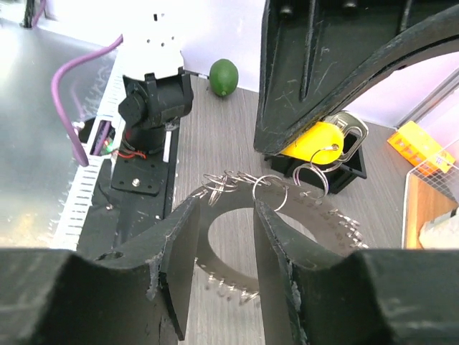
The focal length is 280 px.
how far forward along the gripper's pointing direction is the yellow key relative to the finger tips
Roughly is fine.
3cm
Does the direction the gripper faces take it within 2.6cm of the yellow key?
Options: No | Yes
No
